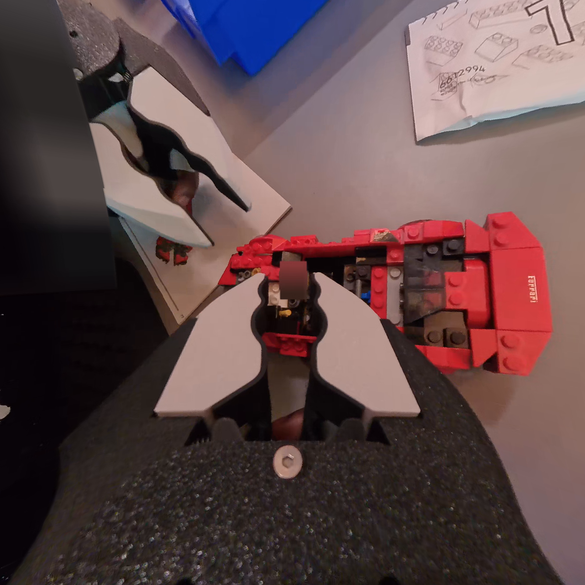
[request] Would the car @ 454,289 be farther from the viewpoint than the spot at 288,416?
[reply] No
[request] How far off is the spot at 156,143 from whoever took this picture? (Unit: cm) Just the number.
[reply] 16.1
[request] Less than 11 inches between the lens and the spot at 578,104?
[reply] Yes
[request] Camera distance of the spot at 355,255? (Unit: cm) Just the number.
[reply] 13.7
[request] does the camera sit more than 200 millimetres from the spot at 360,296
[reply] No
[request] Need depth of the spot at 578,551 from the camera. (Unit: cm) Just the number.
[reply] 9.5
